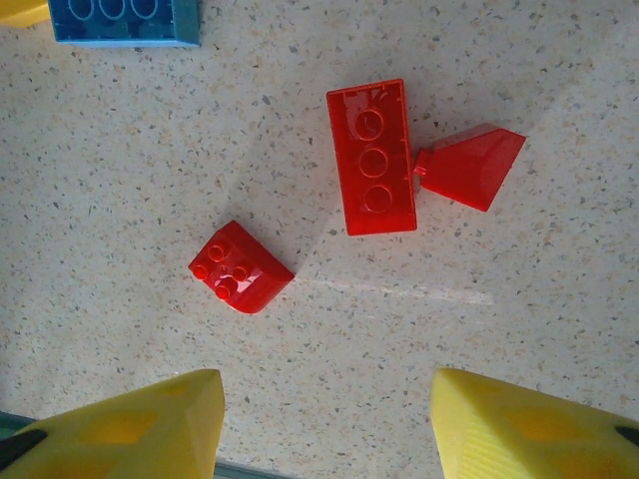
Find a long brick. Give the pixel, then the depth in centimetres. (371,157), 17cm
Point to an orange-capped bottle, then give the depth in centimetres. Not in frame.
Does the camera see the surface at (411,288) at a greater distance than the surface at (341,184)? Yep.
